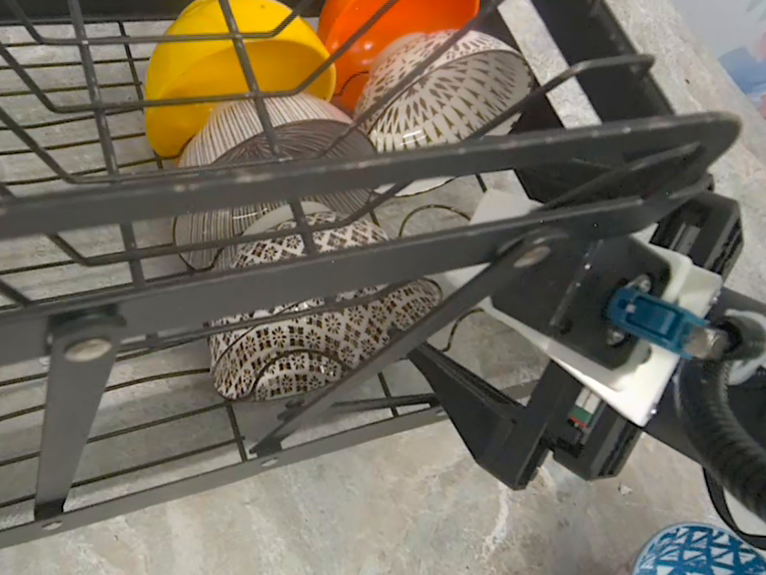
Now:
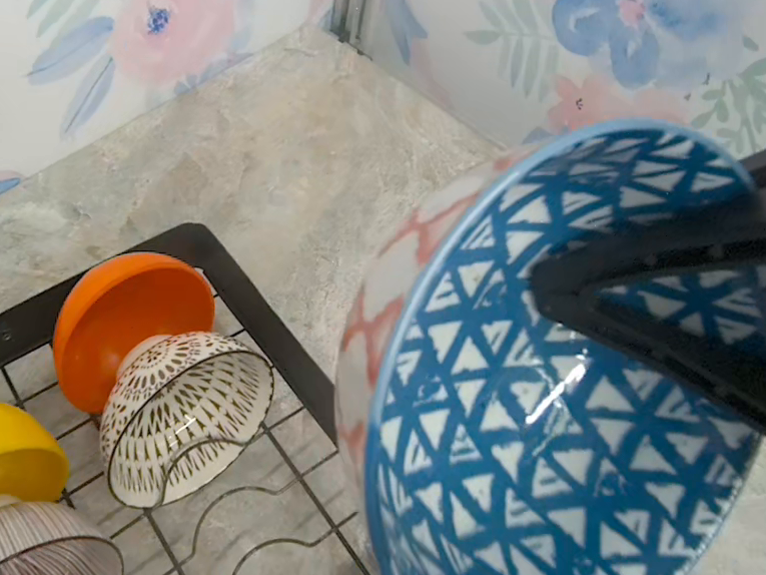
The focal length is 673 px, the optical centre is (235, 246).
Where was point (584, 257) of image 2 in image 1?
moved
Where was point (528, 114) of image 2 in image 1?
[739, 31]
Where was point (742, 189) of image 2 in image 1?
moved
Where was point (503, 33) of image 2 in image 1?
out of view
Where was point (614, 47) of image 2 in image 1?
out of view
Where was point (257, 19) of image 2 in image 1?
out of view
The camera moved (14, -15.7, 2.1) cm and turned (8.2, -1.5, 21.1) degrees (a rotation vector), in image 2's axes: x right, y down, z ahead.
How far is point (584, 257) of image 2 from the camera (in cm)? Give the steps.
Same point in image 1: it moved, so can't triangulate
Estimated depth: about 17.2 cm
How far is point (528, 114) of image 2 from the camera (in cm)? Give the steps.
Same point in image 1: (739, 31)
Lens distortion: small, but non-square pixels can throw off triangulation
Estimated depth: about 68.5 cm
